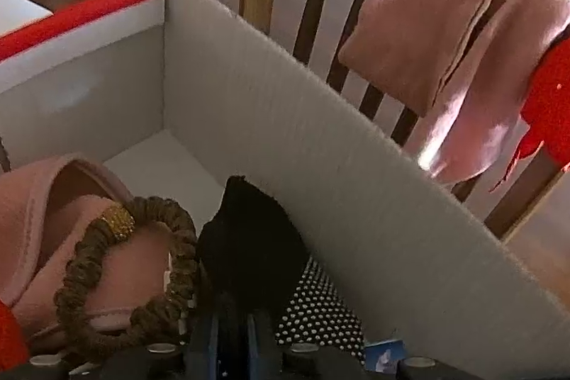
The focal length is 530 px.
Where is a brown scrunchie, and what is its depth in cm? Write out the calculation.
Location: (156, 319)
Edge pixels: (55, 295), (196, 259)
Span in pixels = sqrt((196 - 55)**2 + (295 - 259)**2) = 146 px
Physical span ~ 5.7 cm
Distance = focal length * physical span / span in pixels = 530 * 5.7 / 146 = 20.7 cm
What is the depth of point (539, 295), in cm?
14.8
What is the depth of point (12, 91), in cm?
22.5
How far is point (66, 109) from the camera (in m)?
0.256
